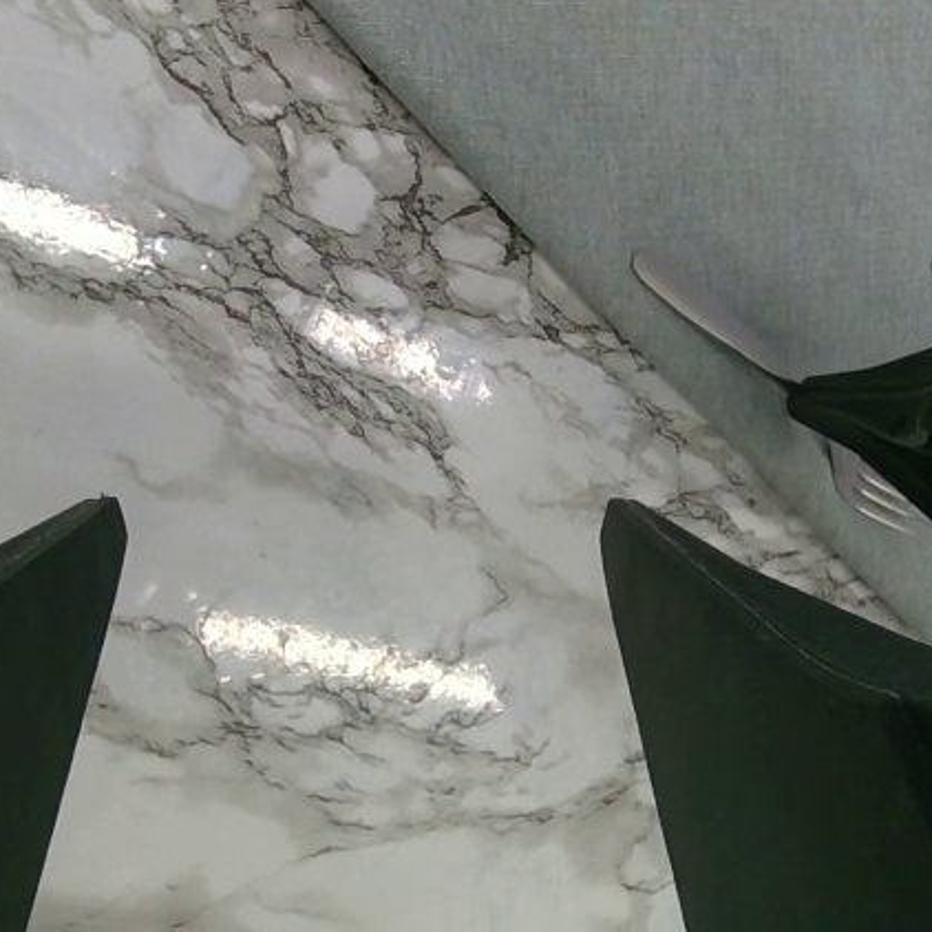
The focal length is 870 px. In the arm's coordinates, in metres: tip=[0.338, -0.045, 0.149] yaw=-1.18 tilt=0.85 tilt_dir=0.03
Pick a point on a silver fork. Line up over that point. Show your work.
Silver fork: at (888, 513)
Where the gripper would land: (219, 433)
Error right in the picture ~ 0.289 m
Error up in the picture ~ -0.049 m
Picture right, in the arm's axes = (cos(yaw), sin(yaw)) = (cos(-1.18), sin(-1.18)) = (0.381, -0.925)
Picture up, in the arm's axes = (-sin(yaw), cos(yaw)) = (0.925, 0.381)
Move = error right * picture right + error up * picture up = 0.289 * (0.381, -0.925) + (-0.049) * (0.925, 0.381) = (0.065, -0.286) m
Goal = tip + move = (0.338, -0.045) + (0.065, -0.286) = (0.403, -0.331) m
Length of the move = sqrt(0.065**2 + (-0.286)**2) = 0.293 m
Lined up to begin with (within 0.02 m)? 0.293 >= 0.02, so no
